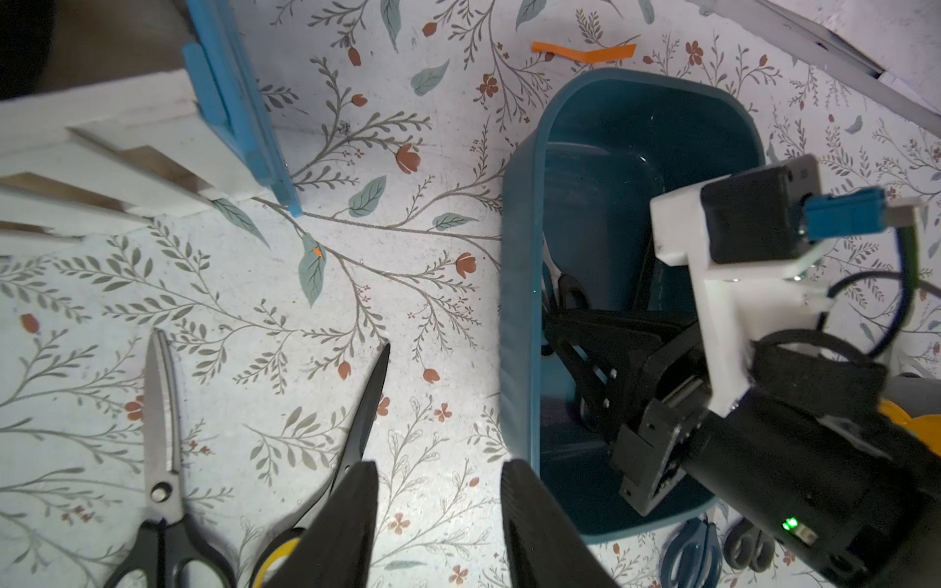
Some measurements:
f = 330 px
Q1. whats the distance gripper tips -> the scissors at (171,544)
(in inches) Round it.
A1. about 8 inches

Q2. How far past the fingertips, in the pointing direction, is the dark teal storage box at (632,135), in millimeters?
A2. about 198 millimeters

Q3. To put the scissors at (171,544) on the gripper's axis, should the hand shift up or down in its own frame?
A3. down

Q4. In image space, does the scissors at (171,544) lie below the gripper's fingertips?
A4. yes

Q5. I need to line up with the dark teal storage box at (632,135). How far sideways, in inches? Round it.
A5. right by 5 inches

